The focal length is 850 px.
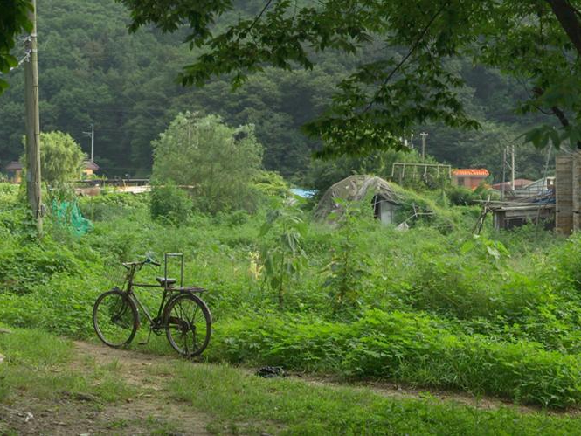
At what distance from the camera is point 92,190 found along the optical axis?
4527 centimetres

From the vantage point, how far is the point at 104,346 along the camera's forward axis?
1060 centimetres

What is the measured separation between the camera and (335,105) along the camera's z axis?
7.14 metres

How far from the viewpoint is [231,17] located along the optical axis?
4433 cm

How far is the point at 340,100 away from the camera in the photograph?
7.16 metres

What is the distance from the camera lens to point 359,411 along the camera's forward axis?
6816mm

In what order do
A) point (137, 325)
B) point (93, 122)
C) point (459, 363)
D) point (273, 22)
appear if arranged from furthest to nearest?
point (93, 122), point (137, 325), point (459, 363), point (273, 22)

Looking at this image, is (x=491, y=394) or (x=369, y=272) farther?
(x=369, y=272)

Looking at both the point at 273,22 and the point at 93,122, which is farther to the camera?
the point at 93,122

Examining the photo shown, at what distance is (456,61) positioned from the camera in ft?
126

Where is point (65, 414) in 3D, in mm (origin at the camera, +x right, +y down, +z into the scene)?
(-1780, 1559, 6701)

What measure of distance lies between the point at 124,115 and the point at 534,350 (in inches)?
2173

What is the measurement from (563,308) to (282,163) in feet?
148

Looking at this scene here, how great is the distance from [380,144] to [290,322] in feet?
12.9

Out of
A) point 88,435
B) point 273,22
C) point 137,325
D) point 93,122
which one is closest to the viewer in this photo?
point 88,435

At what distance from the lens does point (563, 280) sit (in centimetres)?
1228

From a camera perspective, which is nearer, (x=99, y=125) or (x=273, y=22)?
(x=273, y=22)

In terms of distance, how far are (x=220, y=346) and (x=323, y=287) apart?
247cm

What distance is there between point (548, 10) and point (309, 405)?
3.91 metres

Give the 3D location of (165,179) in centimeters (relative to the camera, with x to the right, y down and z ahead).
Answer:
(-540, -166, 3667)

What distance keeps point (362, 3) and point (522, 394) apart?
390 cm

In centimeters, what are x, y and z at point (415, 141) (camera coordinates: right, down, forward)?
(856, -521, 5865)

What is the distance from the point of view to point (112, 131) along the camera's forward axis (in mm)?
62143
